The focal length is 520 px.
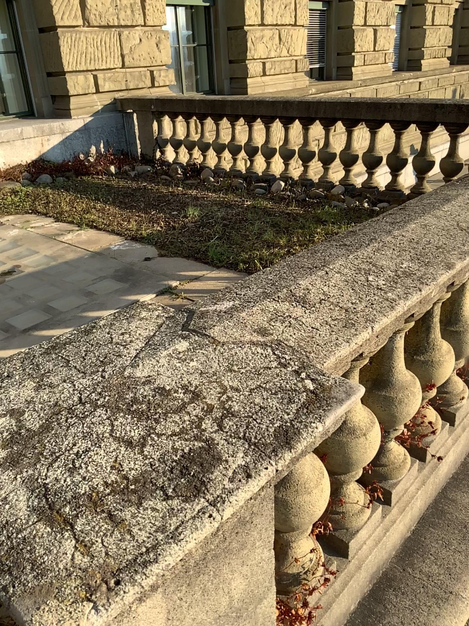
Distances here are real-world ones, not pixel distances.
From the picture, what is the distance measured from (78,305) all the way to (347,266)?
2.12m

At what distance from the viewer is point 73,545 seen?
1.75 feet

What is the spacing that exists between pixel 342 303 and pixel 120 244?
3104mm

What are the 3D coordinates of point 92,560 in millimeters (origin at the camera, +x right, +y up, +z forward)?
(-141, -254, 520)

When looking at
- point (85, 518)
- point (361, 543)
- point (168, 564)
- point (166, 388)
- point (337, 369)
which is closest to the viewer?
point (168, 564)

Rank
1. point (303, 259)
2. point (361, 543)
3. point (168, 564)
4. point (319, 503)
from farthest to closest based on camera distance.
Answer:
point (361, 543), point (319, 503), point (303, 259), point (168, 564)

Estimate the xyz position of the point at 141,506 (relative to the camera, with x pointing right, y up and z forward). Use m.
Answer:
(-0.10, -0.22, 0.57)

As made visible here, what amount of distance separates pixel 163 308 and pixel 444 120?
4284 mm

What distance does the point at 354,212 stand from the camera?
14.3ft

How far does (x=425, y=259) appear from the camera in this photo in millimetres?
1219

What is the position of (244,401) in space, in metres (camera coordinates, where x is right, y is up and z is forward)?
(0.02, -0.14, 0.74)

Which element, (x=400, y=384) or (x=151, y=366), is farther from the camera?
(x=400, y=384)

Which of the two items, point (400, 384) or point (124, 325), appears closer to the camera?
point (124, 325)

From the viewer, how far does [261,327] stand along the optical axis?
36.5 inches

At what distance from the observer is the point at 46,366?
0.84 meters

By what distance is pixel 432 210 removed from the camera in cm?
154

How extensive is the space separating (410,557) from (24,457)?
150 cm

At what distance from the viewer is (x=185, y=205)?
15.5 ft

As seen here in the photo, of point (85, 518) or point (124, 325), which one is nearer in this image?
point (85, 518)

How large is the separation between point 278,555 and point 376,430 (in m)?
0.48

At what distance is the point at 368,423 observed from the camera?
4.92ft

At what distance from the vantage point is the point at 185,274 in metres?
3.15

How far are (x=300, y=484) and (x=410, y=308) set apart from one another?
478 mm
